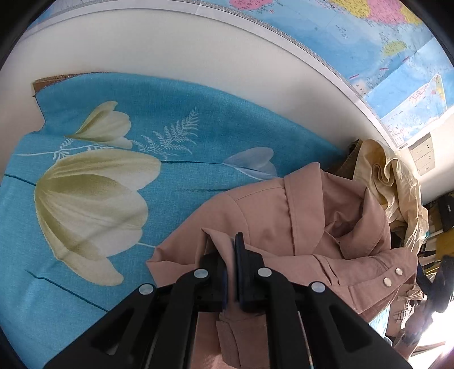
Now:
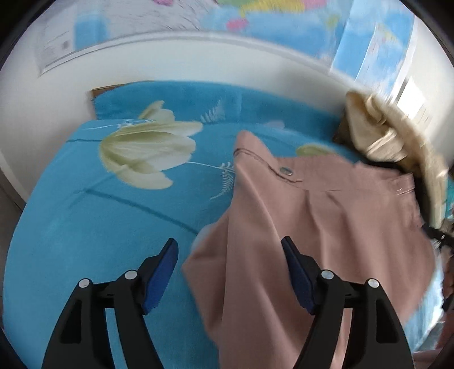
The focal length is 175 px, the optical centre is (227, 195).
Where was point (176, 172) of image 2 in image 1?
[125, 261]
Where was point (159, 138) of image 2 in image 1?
[101, 192]
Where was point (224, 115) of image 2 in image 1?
[196, 133]
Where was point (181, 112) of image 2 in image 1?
[139, 119]
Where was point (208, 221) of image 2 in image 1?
hidden
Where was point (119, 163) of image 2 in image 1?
[61, 239]
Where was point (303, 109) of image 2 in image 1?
[305, 137]
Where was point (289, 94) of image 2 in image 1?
[294, 115]
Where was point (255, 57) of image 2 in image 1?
[263, 56]
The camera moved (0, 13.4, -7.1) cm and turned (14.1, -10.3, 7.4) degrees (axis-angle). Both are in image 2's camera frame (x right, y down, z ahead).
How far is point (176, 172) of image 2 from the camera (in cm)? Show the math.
Same point in image 1: (125, 261)
Lens distortion: too large to triangulate
Depth by eye ~ 20.3 cm
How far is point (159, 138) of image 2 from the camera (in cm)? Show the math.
Same point in image 1: (101, 192)
Lens distortion: too large to triangulate
Depth by eye ~ 23.5 cm
